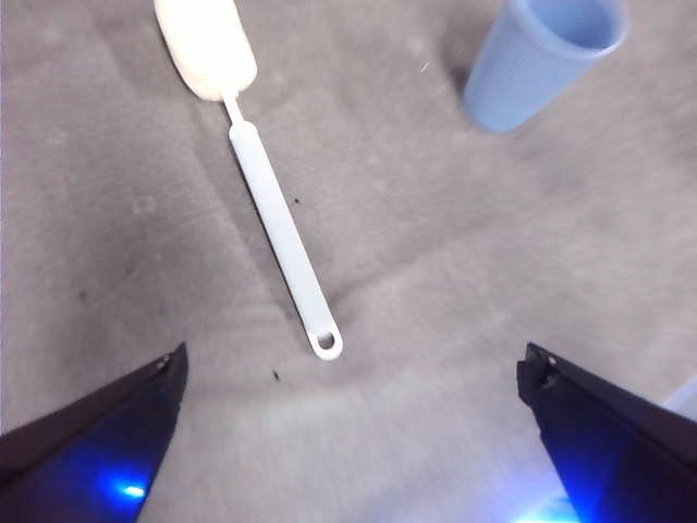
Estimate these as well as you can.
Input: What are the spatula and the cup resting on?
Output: They are both resting on a grey, cloth-like surface.
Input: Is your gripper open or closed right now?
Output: My gripper is open, with its two dark fingers spread wide apart.
Input: What's the depth to the spot at (278, 223), in cm? Leave out the unit.
Output: 31.9
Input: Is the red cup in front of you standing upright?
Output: The cup does look upright, but it is blue, not red.
Input: Determine the left-right offset of the spot at (278, 223) from the fingertips. (in cm) Leave out the unit. Positive means left.
Output: 5.2
